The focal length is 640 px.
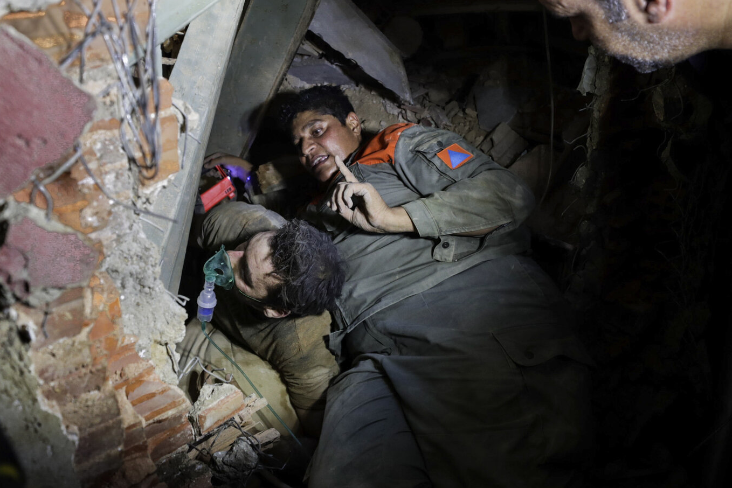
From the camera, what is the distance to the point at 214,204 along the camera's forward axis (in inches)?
128

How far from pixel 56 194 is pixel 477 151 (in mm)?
2549

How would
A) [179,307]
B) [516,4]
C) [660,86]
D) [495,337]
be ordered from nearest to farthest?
[179,307], [660,86], [495,337], [516,4]

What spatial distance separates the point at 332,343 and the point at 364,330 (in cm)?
19

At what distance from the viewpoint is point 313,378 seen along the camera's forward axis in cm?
308

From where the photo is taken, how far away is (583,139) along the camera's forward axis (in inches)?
144

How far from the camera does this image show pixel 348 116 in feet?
12.2

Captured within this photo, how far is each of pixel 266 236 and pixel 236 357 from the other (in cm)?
62

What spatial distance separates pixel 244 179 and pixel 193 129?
6.33ft

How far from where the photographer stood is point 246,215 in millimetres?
3146

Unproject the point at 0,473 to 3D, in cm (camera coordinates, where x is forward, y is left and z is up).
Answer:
(90, 53, -34)

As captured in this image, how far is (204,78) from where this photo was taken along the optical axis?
2062mm

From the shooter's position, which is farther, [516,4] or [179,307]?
[516,4]

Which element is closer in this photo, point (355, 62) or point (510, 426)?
point (510, 426)

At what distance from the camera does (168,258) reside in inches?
84.3

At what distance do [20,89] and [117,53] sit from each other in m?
0.21

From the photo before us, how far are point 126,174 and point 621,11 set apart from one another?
1.27 m

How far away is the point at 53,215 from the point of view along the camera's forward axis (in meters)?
1.23

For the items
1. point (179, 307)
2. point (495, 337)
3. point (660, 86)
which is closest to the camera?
point (179, 307)

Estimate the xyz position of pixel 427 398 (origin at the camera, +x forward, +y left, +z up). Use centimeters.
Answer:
(281, -23, -63)

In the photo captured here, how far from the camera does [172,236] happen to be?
206 centimetres

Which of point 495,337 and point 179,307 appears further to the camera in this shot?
point 495,337

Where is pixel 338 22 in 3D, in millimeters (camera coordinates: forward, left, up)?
(3878, 175, 1356)
